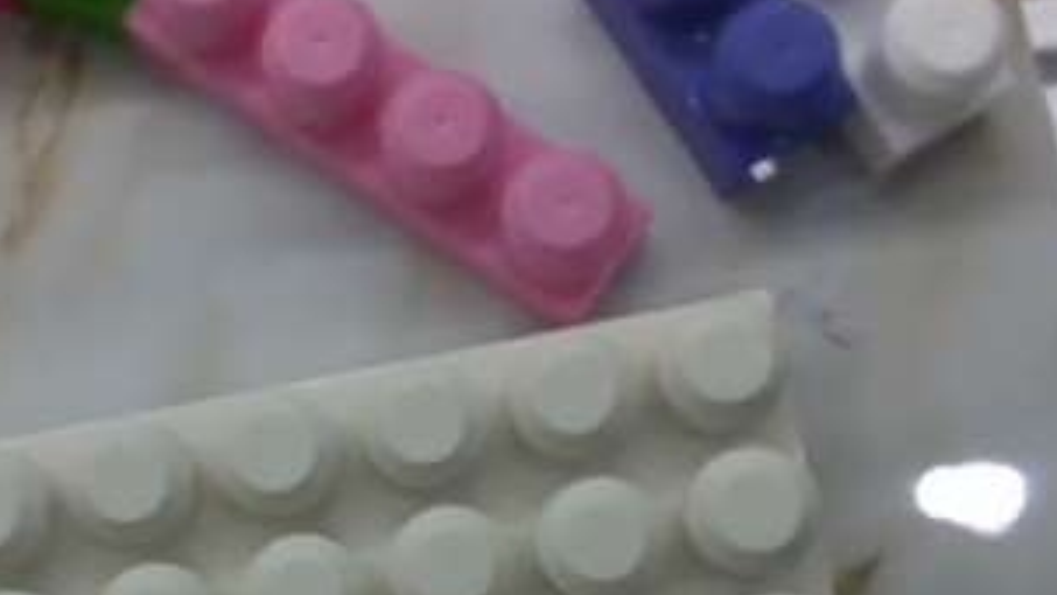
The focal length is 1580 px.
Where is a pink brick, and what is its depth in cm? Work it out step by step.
Pixel: (523, 211)
Edges: (336, 180), (418, 58)
Size in pixels = sqrt((418 - 336)**2 + (180 - 58)**2) = 147 px
Actual size ~ 3.2 cm
Distance = focal length * actual size / size in pixels = 1580 * 3.2 / 147 = 34.4 cm
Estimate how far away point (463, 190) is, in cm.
34.3
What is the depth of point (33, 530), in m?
0.335
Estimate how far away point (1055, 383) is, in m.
0.365
